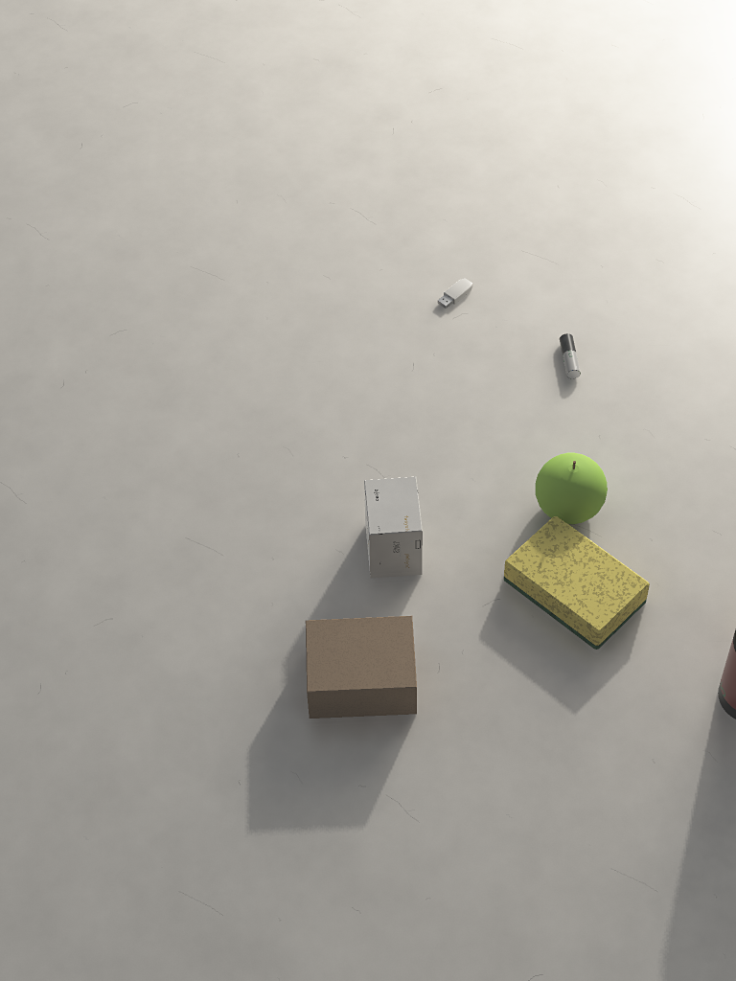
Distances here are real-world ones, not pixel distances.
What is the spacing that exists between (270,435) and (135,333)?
20.1 centimetres

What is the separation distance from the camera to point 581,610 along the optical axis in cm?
153.8

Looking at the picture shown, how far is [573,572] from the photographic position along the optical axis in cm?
156.3

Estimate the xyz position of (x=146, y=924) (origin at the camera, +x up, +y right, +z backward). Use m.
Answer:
(-0.356, -0.182, -1.400)

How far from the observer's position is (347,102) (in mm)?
2001

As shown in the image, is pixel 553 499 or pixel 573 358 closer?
pixel 553 499

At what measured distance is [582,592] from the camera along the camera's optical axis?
1.55 m

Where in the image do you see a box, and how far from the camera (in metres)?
[360, 667], 1.487 metres

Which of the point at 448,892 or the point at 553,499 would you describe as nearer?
the point at 448,892

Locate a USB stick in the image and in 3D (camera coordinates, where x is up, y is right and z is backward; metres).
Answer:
[455,292], at (0.209, 0.093, -1.805)

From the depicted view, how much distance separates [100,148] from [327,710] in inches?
31.22

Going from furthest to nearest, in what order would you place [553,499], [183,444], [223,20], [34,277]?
[223,20]
[34,277]
[183,444]
[553,499]

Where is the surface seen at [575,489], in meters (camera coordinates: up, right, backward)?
(0.001, 0.193, -1.586)

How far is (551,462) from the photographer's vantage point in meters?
1.61

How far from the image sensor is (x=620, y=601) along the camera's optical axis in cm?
154.3

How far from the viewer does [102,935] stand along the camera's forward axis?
1395 millimetres

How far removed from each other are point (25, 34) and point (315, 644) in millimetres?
979

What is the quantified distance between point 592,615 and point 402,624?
0.568 feet

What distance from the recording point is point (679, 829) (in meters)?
1.44
